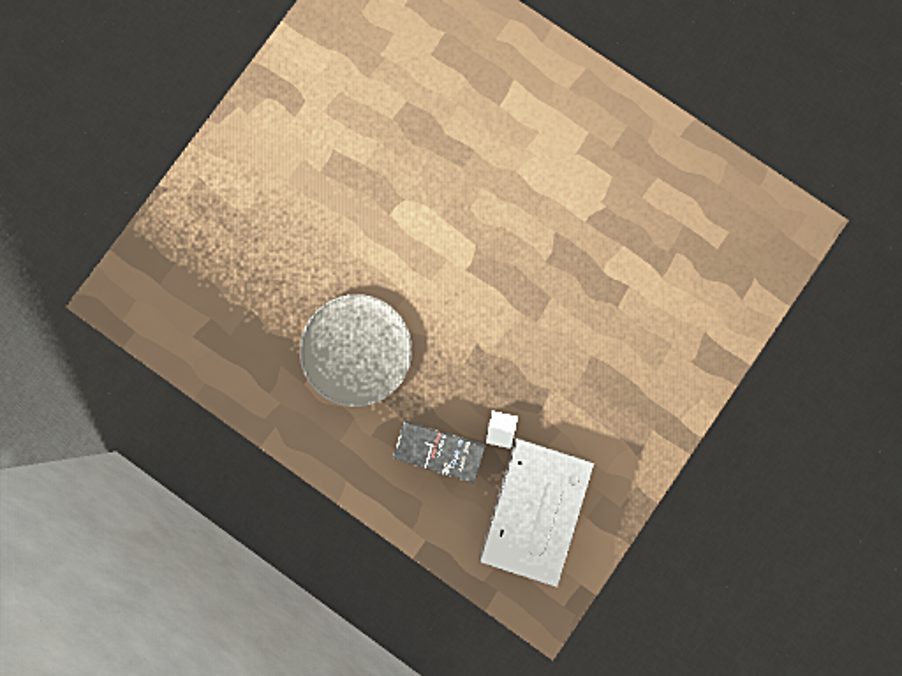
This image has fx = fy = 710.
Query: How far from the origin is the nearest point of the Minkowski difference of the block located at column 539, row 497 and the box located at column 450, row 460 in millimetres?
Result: 43
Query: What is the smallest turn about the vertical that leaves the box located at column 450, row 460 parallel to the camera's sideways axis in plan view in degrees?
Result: 17
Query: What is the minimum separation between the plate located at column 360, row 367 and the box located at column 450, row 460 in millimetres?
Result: 47
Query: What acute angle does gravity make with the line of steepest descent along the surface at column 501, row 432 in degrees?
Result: 90
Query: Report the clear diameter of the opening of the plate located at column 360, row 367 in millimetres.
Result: 167
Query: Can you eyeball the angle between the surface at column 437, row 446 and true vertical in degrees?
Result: 90
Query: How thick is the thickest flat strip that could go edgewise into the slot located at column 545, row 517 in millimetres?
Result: 27
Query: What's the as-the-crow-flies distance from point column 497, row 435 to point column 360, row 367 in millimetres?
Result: 238
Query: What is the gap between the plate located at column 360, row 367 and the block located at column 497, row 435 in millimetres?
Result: 144
